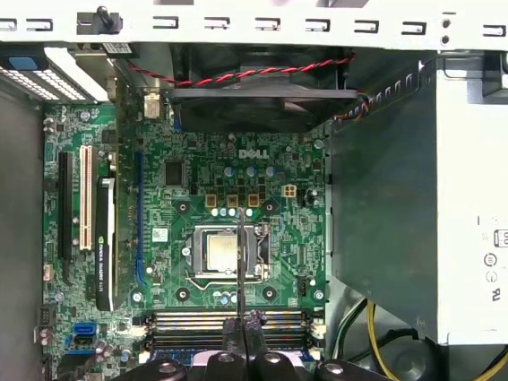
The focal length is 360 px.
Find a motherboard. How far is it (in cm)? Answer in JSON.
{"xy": [156, 207], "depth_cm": 30.8}
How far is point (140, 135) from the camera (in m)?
0.308
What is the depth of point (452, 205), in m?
0.172
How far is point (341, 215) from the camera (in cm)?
29.8
